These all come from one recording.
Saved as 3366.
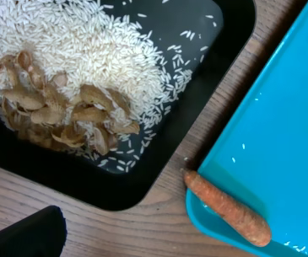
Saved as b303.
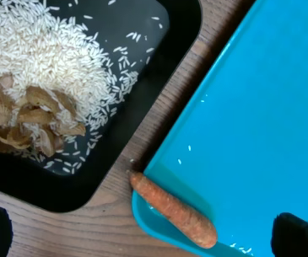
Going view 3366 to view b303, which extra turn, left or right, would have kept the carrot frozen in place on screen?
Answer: left
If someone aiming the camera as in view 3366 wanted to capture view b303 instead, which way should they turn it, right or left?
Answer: right
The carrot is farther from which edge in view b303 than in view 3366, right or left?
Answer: right
